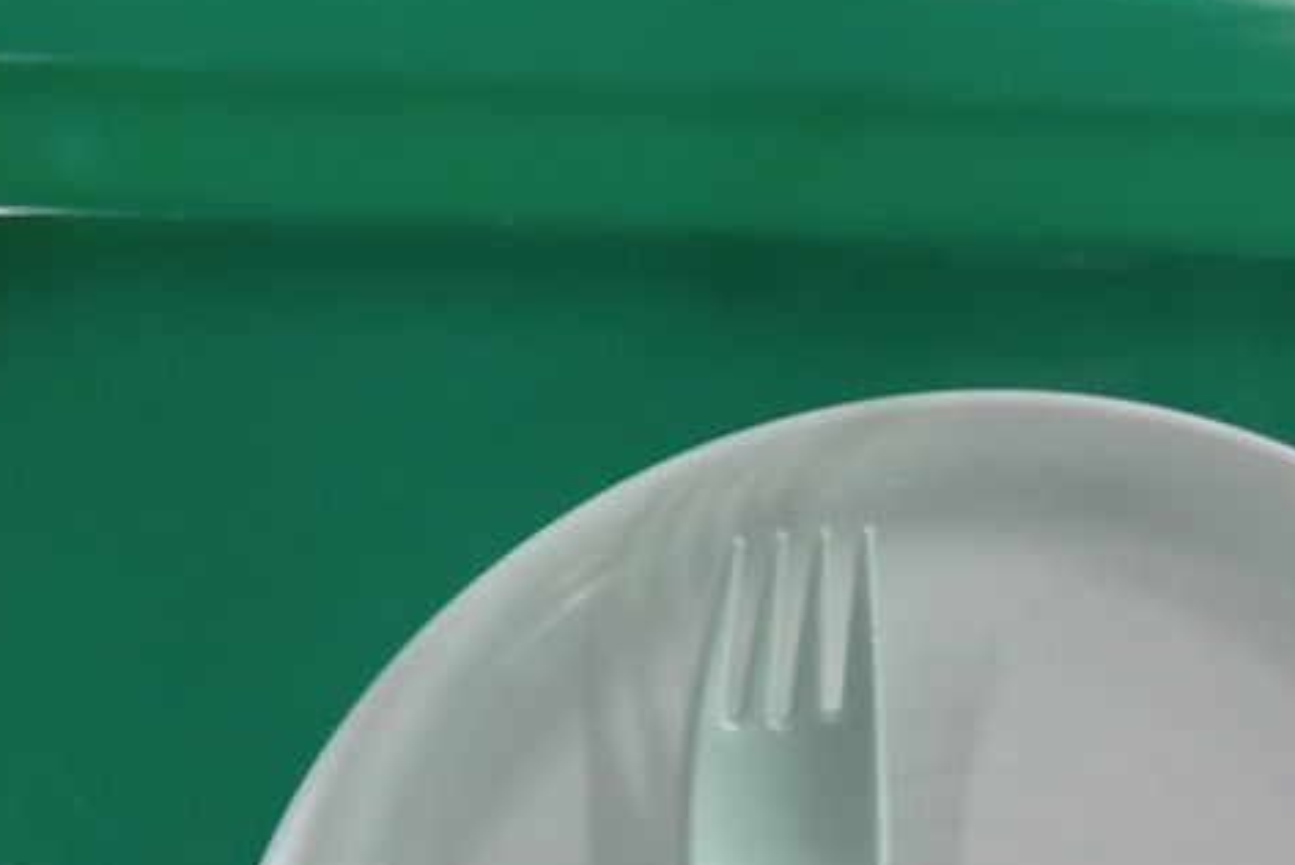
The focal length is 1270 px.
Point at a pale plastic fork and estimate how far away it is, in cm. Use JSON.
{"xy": [786, 775], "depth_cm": 15.0}
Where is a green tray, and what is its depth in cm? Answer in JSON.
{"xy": [267, 275], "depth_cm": 17.0}
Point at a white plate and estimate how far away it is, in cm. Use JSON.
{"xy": [1238, 742], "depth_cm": 16.7}
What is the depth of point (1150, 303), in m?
0.171
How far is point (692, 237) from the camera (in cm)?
17.0
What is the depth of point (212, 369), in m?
0.170
